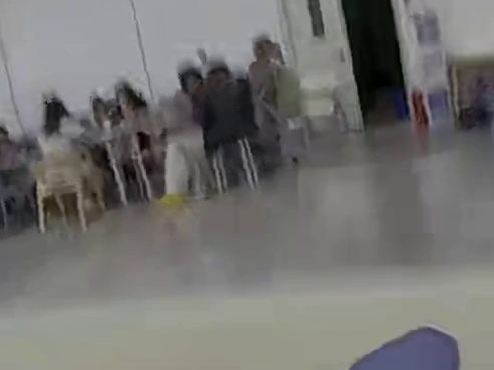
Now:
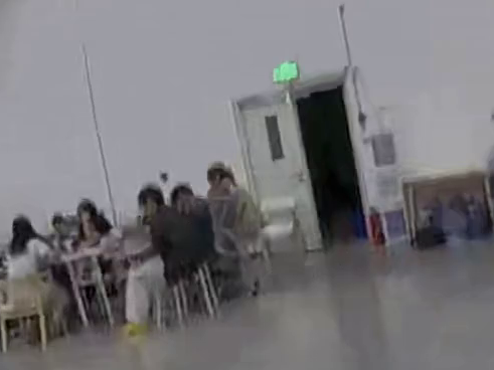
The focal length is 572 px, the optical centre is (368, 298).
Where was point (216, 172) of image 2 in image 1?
[262, 43]
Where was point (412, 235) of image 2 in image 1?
[455, 116]
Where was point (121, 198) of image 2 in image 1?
[159, 78]
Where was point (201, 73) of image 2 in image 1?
out of view
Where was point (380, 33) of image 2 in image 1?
out of view
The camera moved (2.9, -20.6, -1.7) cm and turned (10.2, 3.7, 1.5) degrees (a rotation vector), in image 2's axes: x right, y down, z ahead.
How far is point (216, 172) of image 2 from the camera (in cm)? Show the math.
In image 1: (262, 43)
Lens distortion: too large to triangulate
Depth: about 545.1 cm
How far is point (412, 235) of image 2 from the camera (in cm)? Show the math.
In image 1: (455, 116)
Lens distortion: too large to triangulate
Depth: about 644.7 cm
